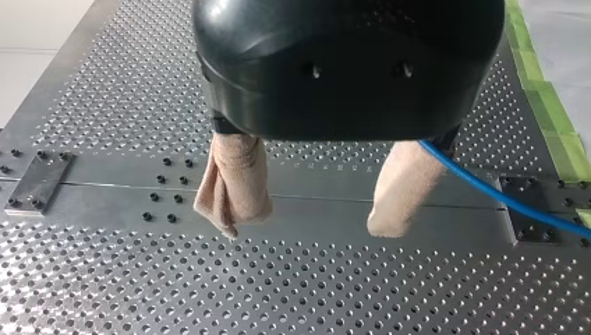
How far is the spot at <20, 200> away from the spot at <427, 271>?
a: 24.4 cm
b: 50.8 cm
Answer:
b
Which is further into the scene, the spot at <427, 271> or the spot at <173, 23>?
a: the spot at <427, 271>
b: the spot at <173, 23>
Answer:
b
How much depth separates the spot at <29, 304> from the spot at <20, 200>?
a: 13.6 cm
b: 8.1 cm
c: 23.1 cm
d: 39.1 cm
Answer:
b
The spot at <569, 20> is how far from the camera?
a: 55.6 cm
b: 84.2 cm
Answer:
b
